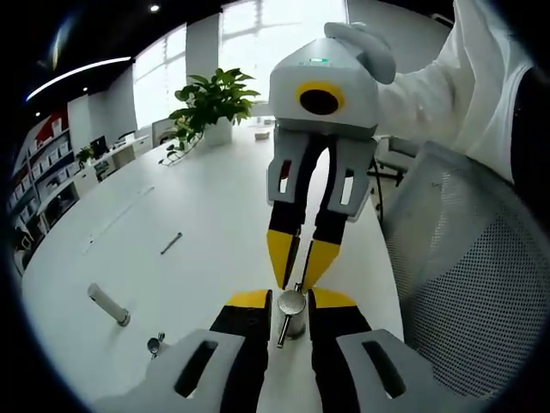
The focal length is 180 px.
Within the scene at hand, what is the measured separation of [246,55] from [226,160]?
229.9 centimetres

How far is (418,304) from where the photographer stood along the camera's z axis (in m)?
0.164

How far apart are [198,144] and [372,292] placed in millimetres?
945

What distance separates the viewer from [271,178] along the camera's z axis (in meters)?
0.145

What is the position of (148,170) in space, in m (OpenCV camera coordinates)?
(-0.564, -0.159, 0.569)

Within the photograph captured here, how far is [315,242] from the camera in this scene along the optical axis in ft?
0.432

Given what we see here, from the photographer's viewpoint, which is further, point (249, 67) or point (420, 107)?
point (249, 67)

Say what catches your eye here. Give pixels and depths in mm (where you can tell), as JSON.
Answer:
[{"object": "long white desk", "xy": [198, 224], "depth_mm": 294}, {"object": "potted plant", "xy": [210, 99], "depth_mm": 611}, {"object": "mesh chair", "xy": [464, 284]}]

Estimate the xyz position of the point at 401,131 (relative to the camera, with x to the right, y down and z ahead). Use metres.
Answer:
(0.139, -0.095, 0.174)

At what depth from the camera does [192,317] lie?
0.157m

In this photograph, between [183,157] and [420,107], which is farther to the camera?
[183,157]

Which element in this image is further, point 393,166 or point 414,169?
point 393,166

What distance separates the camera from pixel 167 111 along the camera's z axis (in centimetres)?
241.9

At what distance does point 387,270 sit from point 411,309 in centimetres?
6.7

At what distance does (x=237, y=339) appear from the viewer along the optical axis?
56 millimetres

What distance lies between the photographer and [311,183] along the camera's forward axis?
40.7 cm

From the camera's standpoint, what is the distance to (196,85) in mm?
572

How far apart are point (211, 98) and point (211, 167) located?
35.7cm
